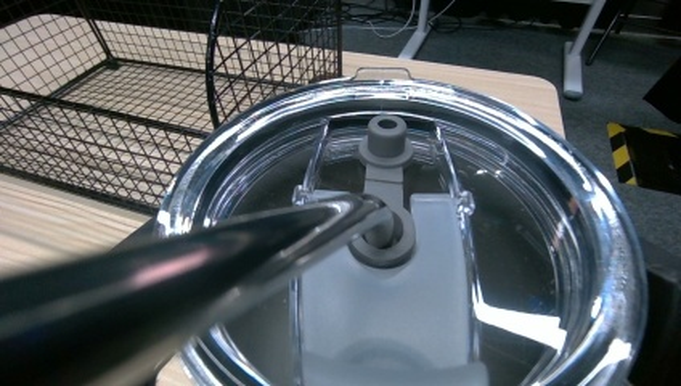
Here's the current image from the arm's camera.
- Tell me the distance from the viewpoint to the point at x=53, y=225. Answer in centimeters. Format: JSON
- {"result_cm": 27}
- What's the camera depth reading for the point at x=473, y=32 in centimeters? Format: JSON
- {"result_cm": 190}
- Which lies at the greater depth: the point at x=680, y=182 or the point at x=628, y=79? Format: JSON
- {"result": "point at x=628, y=79"}
